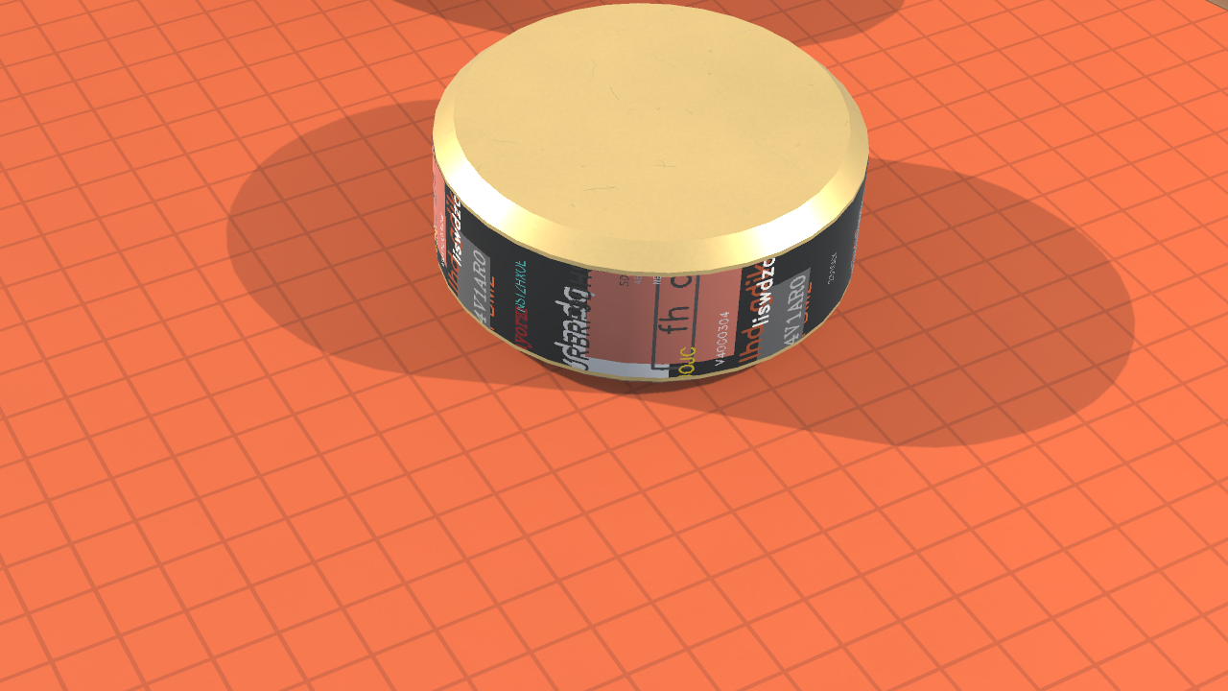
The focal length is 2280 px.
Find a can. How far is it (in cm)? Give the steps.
Position in the image: (648, 191)
Edge pixels: (433, 163), (860, 221)
Span in pixels = √((860 − 433)² + (221 − 163)²) = 431 px
True span ≈ 8.2 cm
Distance = focal length × true span / span in pixels = 2280 × 8.2 / 431 = 43.4 cm
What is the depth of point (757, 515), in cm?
41.1
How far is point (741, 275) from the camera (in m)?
0.417
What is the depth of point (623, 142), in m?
0.434
